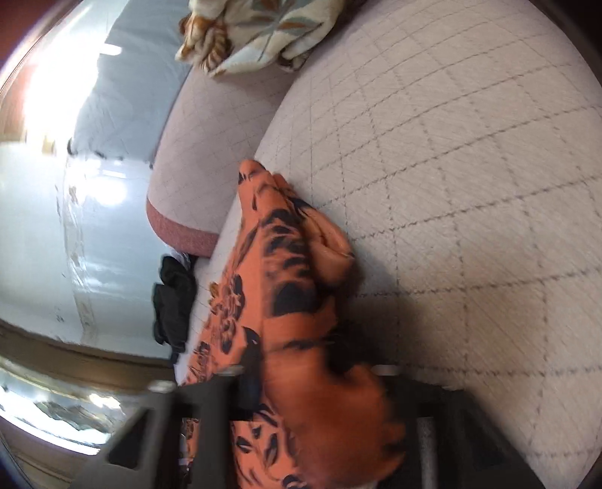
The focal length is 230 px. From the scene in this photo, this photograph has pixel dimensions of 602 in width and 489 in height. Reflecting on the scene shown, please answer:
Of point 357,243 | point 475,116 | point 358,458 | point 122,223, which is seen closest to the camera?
point 358,458

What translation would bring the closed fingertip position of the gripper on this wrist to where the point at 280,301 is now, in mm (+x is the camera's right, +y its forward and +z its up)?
(-12, -32, 21)

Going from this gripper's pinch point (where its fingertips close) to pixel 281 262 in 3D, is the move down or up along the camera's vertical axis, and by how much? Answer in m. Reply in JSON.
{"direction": "up", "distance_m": 0.037}

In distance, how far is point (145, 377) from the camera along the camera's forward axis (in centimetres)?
88.2

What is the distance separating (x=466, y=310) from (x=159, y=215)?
0.583m

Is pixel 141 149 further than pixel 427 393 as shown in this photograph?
Yes

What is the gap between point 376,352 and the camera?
10.9 cm

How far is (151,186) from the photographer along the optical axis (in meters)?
0.448

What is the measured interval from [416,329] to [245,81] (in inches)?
18.14

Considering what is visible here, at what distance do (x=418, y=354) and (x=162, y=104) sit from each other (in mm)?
669

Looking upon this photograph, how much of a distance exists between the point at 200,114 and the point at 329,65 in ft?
0.936

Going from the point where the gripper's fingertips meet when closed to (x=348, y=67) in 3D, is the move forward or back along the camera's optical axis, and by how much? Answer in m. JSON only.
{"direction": "forward", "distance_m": 0.034}

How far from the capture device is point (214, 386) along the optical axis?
0.236ft

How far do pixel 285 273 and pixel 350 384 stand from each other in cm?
5.4

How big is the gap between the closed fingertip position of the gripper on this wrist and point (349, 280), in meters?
0.037

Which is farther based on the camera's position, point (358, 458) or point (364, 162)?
point (364, 162)

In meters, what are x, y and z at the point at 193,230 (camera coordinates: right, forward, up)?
(-0.259, 0.485, 0.078)

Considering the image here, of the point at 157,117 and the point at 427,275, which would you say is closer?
the point at 427,275

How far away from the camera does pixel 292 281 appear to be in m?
0.099

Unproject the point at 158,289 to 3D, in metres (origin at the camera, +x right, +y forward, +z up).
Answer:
(-0.391, 0.523, -0.067)

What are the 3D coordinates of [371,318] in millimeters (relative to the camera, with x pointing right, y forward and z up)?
(34, 116, -28)

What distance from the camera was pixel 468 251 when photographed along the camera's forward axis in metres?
0.079

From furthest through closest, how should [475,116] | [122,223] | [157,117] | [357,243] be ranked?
[122,223] → [157,117] → [357,243] → [475,116]

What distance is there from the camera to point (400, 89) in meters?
0.113

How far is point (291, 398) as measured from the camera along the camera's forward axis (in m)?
0.068

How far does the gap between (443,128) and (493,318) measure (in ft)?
0.311

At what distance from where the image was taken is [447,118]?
0.286ft
